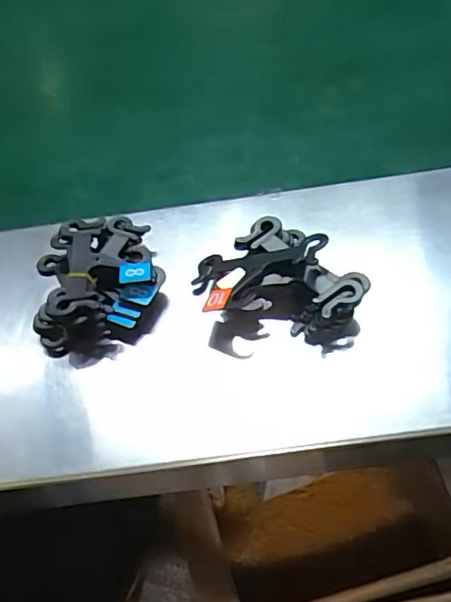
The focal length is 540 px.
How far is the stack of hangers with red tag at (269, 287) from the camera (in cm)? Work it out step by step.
Opposite edges: (191, 284), (370, 284)
True span: about 12.9 cm
Span in the image = 370 - 191 = 179 px
Depth = focal length * true span / span in the image = 540 * 12.9 / 179 = 38.9 cm
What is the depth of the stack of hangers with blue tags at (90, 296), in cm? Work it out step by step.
Opposite edges: (98, 217), (98, 360)
True span: about 10.9 cm
Span in the image = 360 - 217 = 143 px
Depth = focal length * true span / span in the image = 540 * 10.9 / 143 = 41.2 cm
